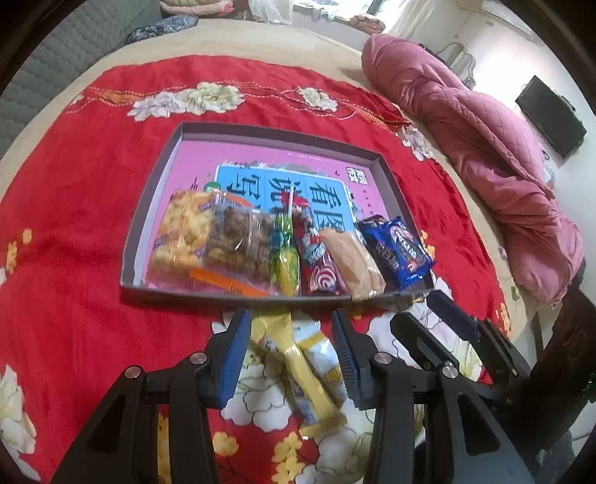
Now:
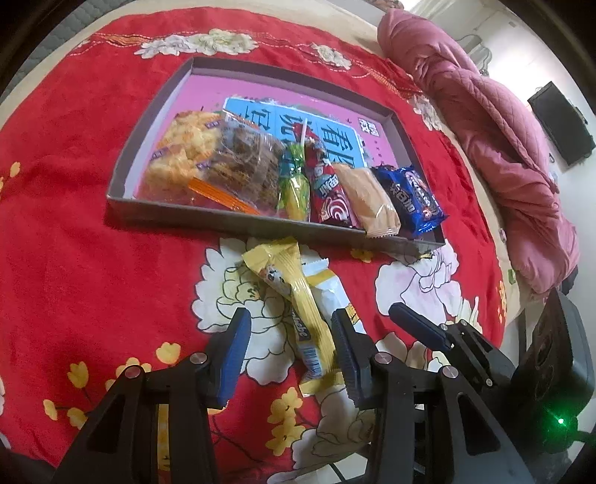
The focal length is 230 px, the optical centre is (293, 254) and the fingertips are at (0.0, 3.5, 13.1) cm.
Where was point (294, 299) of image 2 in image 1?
[288, 365]
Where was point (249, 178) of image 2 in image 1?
[242, 260]
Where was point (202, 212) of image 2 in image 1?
[204, 297]
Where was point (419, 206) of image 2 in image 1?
[403, 262]
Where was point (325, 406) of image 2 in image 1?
[322, 446]
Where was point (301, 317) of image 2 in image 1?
[294, 379]
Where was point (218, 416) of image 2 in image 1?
[231, 456]
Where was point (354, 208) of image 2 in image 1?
[340, 273]
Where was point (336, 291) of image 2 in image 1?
[327, 352]
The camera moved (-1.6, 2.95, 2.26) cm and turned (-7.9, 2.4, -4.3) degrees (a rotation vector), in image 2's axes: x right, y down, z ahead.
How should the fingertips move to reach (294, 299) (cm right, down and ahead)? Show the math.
Same point in image 1: (288, 365)
Lens distortion: too large to triangulate
Depth: about 13.9 cm
Right of the camera = (x - centre x) * depth / focal length = (294 - 293) * 13.9 / 230 = 0.1 cm
Down from the camera = (y - centre y) * depth / focal length = (299 - 254) * 13.9 / 230 = 2.7 cm
From the fingertips = (right, down, depth) - fingertips = (0.1, 2.7, 13.9) - (0.0, 3.5, 13.1) = (0.1, -0.8, 0.8) cm
Between the fingers? maybe
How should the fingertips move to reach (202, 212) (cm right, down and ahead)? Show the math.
Same point in image 1: (204, 297)
Lens distortion: too large to triangulate
Depth: about 13.0 cm
Right of the camera: about -5.5 cm
Down from the camera: about -2.6 cm
From the fingertips = (right, down, depth) - fingertips = (-5.5, -2.6, 13.0) - (0.0, 3.5, 13.1) = (-5.5, -6.1, -0.1) cm
Between the fingers? no
